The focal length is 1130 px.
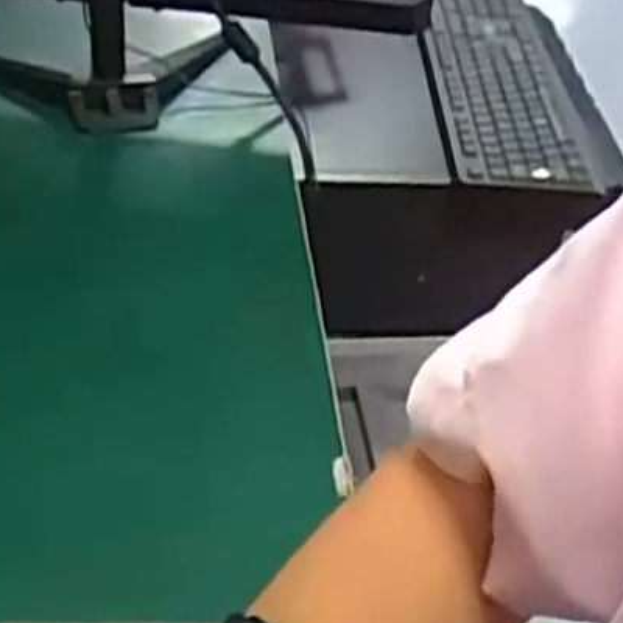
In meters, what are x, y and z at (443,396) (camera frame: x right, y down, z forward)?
(0.038, 0.024, 0.324)

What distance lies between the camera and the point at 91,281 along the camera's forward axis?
91.1 centimetres

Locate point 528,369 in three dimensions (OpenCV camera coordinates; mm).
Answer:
(56, 15, 295)

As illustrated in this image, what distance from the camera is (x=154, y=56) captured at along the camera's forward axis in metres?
0.952

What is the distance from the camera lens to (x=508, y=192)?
1065mm

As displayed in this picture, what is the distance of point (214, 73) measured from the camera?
1006 millimetres

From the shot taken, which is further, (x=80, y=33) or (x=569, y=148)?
(x=569, y=148)

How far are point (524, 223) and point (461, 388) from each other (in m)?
0.813

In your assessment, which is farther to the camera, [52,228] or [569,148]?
[569,148]

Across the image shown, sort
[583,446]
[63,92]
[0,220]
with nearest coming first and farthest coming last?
1. [583,446]
2. [0,220]
3. [63,92]

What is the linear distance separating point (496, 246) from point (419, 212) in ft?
0.371

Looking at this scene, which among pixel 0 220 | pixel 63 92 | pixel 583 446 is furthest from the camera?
pixel 63 92

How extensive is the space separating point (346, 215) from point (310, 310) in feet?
0.300

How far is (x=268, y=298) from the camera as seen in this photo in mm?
1006

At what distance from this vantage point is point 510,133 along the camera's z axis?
1.154m

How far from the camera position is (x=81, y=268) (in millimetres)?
902

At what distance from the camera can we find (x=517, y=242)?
112.9 cm

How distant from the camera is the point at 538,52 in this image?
4.194ft

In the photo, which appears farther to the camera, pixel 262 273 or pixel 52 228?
pixel 262 273

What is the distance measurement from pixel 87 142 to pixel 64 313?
0.456 feet

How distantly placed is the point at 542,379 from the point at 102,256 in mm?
658

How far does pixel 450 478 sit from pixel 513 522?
0.102ft

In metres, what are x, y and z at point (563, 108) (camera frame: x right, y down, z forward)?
(0.262, -0.211, 1.194)
